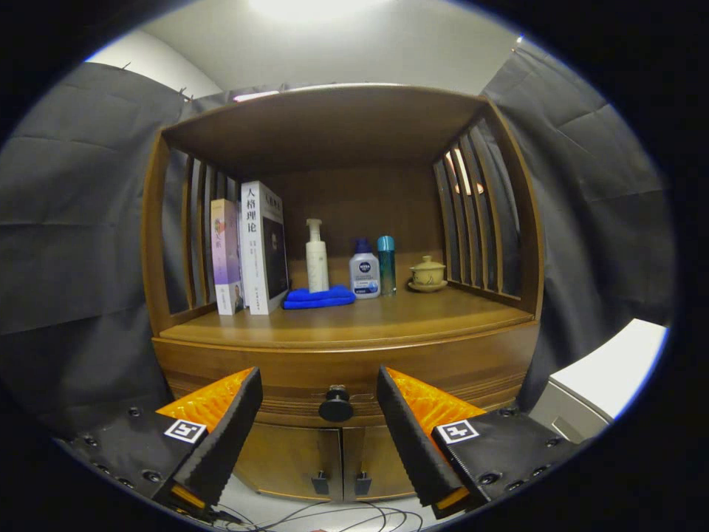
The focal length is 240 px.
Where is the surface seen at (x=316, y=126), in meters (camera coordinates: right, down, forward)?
(-0.060, -0.294, 0.370)

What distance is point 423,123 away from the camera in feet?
1.227

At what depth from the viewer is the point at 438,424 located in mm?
76

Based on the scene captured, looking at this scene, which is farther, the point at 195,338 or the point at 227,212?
the point at 227,212

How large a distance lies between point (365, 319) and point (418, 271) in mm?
223

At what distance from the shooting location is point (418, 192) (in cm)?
60.7

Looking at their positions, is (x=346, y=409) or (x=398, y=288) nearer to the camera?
(x=346, y=409)

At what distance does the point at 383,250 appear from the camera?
507 millimetres

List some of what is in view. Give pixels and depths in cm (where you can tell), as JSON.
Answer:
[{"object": "round dark knob", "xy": [336, 405], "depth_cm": 20.1}, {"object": "wooden cabinet", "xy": [342, 347], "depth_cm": 24.7}, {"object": "teal can", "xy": [386, 264], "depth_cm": 51.1}, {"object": "countertop", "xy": [408, 314], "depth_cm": 35.2}, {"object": "lidded cup", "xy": [427, 274], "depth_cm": 50.1}, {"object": "white box", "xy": [608, 377]}]

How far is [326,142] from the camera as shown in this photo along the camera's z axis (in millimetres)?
439

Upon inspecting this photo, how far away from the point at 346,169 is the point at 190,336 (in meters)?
0.565

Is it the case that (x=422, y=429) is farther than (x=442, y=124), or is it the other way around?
(x=442, y=124)

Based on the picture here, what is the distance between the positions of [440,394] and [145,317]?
0.911 m

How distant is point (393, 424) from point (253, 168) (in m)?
0.615

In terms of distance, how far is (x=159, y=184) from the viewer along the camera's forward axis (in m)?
0.264

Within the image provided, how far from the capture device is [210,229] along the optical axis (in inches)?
16.37

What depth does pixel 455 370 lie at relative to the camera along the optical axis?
9.59 inches

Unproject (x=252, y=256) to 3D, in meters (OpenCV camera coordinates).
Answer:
(-0.173, -0.021, 0.385)
